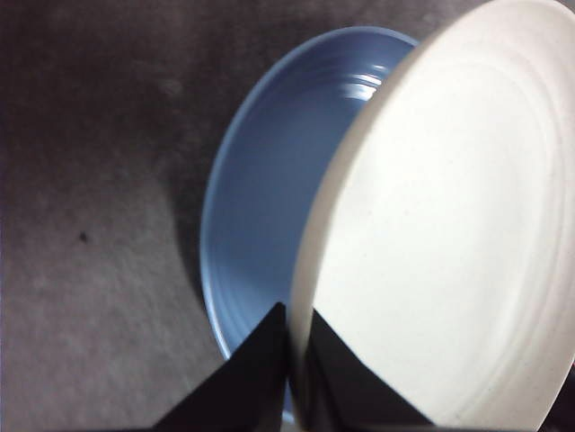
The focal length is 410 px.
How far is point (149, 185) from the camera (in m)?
0.173
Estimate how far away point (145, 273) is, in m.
0.176
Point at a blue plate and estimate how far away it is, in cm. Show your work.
Position in the image: (269, 189)
Opposite edges: (207, 315), (351, 27)
Size in pixels = √((351 - 207)² + (315 - 27)²) = 322 px
True size ≈ 14.7 cm
Depth = focal length · true size / size in pixels = 410 · 14.7 / 322 = 18.7 cm
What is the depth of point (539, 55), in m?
0.154
